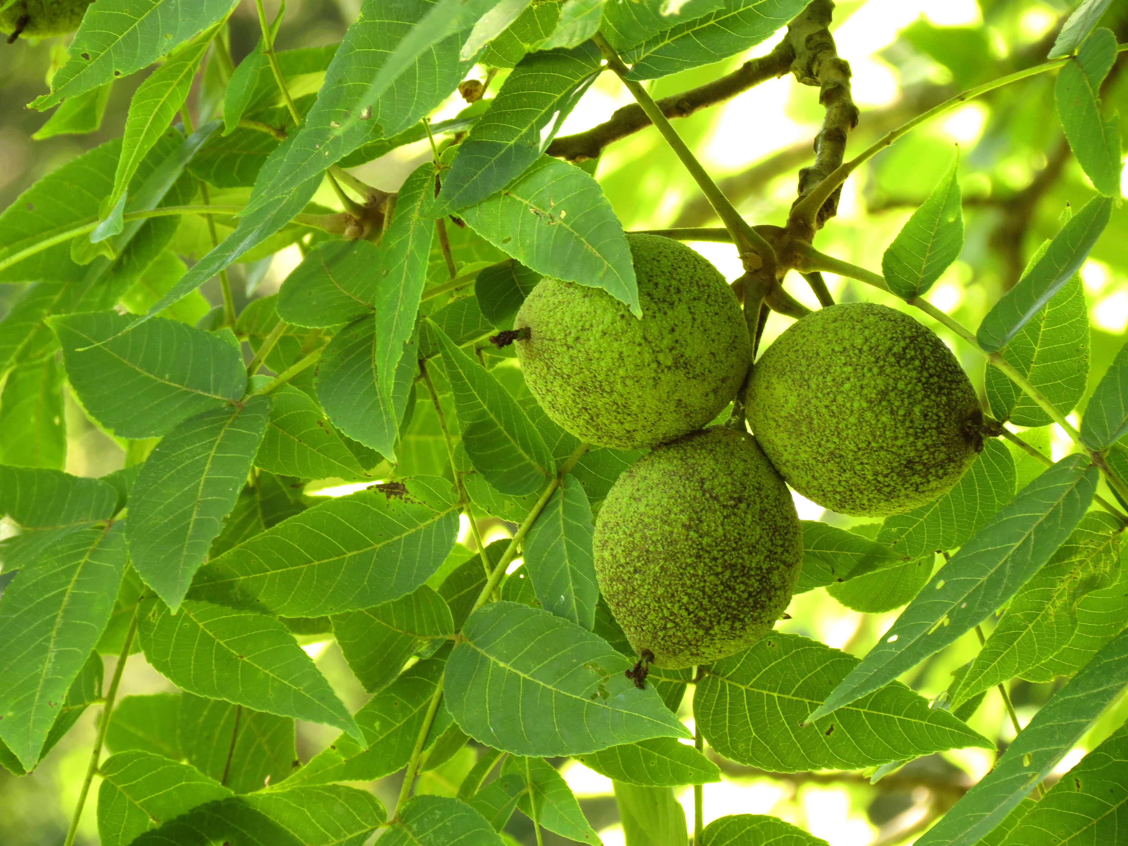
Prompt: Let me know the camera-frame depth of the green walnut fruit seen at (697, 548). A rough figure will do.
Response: approximately 13 inches

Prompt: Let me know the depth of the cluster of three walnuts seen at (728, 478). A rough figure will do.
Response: approximately 13 inches

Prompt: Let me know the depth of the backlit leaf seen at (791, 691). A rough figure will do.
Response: approximately 14 inches

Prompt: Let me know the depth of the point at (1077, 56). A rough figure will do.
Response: approximately 13 inches

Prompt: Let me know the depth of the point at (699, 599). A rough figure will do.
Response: approximately 13 inches

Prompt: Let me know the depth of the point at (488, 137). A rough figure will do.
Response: approximately 13 inches

